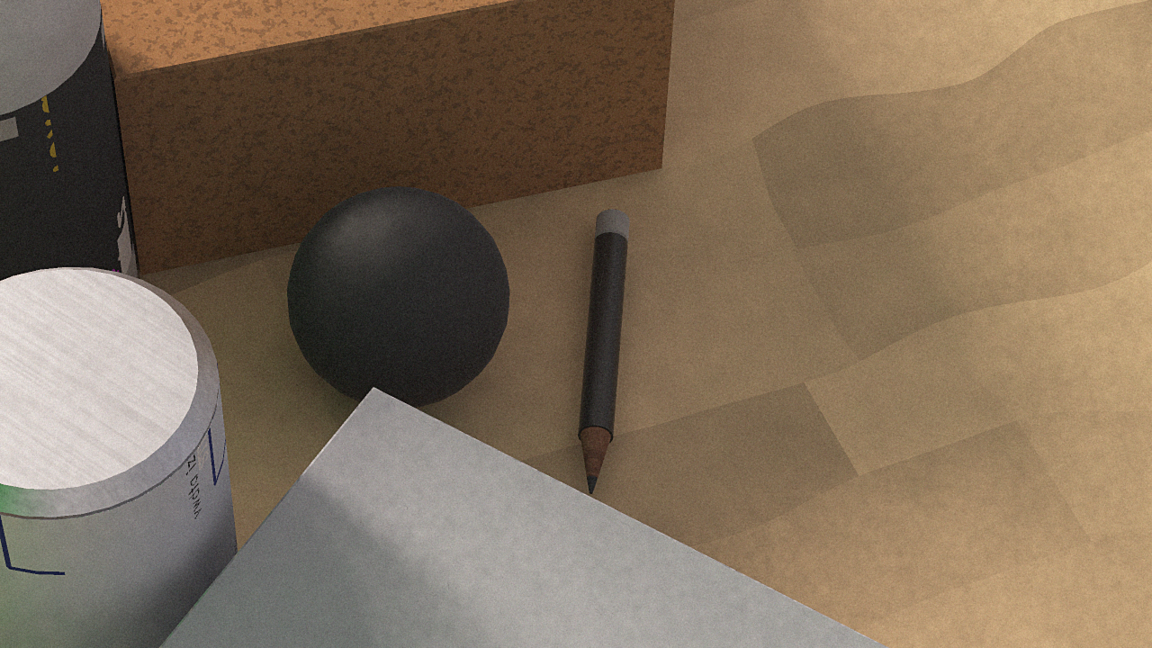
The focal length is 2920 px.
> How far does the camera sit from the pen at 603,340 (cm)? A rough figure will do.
76
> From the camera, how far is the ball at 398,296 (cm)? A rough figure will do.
72
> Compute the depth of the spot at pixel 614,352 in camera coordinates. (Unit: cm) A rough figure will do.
76
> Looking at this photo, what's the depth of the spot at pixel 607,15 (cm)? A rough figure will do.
76
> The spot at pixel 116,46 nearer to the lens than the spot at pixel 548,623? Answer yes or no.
no
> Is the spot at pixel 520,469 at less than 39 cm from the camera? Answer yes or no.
no
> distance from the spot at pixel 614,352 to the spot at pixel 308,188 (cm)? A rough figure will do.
9
